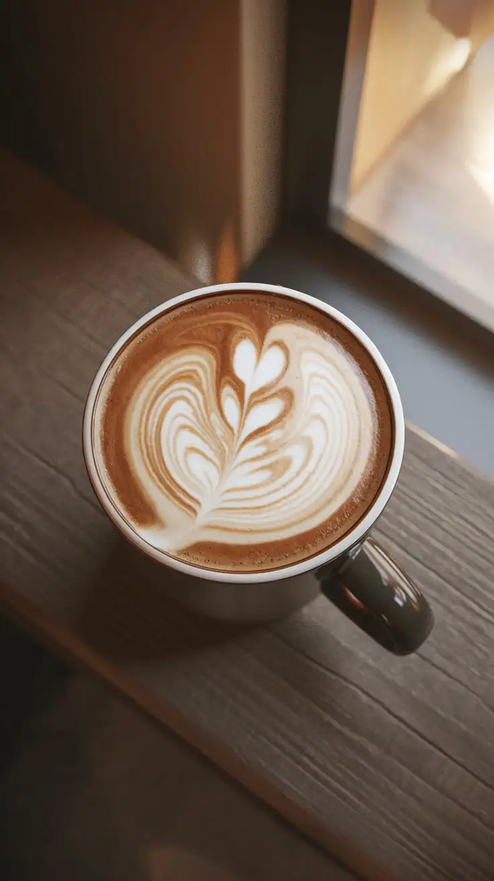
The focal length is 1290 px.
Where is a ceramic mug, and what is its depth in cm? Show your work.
Position in the image: (310, 576)
Edge pixels: (117, 341), (405, 653)
Span in the image = sqrt((405 - 117)^2 + (653 - 341)^2) = 425 px
True span: about 12.0 cm
Distance = focal length * true span / span in the image = 1290 * 12.0 / 425 = 36.4 cm
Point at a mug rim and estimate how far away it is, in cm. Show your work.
Position in the image: (281, 570)
Edge pixels: (82, 420), (400, 467)
Span in the image = sqrt((400 - 82)^2 + (467 - 420)^2) = 321 px
True span: about 8.7 cm
Distance = focal length * true span / span in the image = 1290 * 8.7 / 321 = 35.0 cm
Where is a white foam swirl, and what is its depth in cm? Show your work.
Position in the image: (248, 439)
Edge pixels: (137, 481), (368, 395)
Span in the image = sqrt((368 - 137)^2 + (481 - 395)^2) = 246 px
True span: about 7.0 cm
Distance = focal length * true span / span in the image = 1290 * 7.0 / 246 = 36.7 cm
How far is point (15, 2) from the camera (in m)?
0.463
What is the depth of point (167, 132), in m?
0.476
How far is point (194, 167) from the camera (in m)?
0.487
